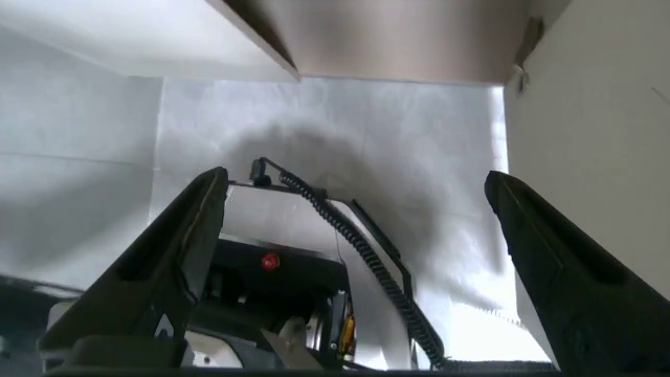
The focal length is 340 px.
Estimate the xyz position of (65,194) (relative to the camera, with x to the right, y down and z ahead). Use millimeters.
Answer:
(-566, 16, 722)

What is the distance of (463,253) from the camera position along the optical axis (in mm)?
731

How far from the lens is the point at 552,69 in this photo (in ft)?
1.227

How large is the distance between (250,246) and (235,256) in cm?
3.7

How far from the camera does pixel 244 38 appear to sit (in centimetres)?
48.5

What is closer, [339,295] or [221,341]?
[221,341]

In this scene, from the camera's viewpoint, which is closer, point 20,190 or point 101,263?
point 20,190

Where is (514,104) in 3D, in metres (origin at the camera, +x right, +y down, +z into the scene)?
(0.284, -0.130, 0.538)

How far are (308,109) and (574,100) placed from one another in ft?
1.931

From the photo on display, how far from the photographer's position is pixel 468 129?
72.7cm

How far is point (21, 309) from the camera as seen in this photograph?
398mm

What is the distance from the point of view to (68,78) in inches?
27.43

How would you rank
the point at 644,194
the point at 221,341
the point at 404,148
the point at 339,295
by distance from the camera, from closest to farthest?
1. the point at 644,194
2. the point at 221,341
3. the point at 339,295
4. the point at 404,148

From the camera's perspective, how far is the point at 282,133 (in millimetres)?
840

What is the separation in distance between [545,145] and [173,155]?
0.860 m

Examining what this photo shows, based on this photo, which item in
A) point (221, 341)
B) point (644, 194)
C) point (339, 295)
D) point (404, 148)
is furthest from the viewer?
point (404, 148)

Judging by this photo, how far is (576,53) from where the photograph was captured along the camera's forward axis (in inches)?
12.24

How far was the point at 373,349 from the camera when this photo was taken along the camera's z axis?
53.4 centimetres

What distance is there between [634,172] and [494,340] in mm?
610

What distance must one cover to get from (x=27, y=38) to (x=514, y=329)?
1.077m

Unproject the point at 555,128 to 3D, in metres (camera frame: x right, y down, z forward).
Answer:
(0.235, -0.062, 0.362)

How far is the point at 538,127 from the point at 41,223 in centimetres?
88.9

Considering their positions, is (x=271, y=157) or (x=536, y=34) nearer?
(x=536, y=34)
